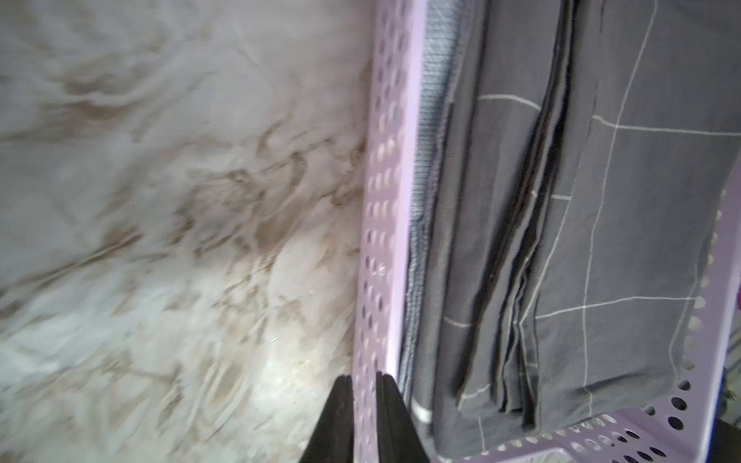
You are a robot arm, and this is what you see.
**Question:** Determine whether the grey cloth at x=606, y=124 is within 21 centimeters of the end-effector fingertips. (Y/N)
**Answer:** Y

